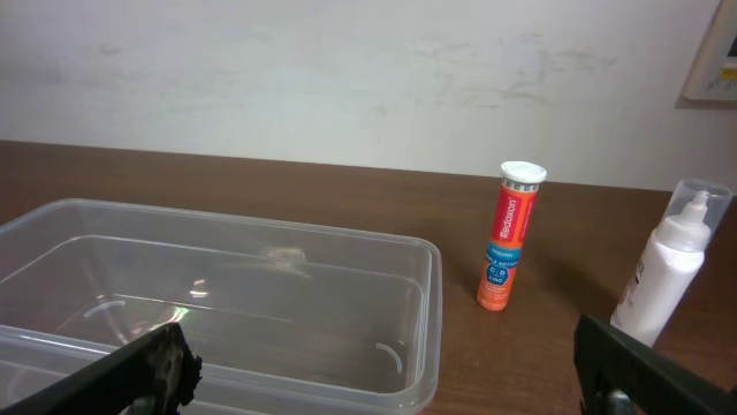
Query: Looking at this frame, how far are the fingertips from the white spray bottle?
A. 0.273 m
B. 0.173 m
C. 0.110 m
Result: A
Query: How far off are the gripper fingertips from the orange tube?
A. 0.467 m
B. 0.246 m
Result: B
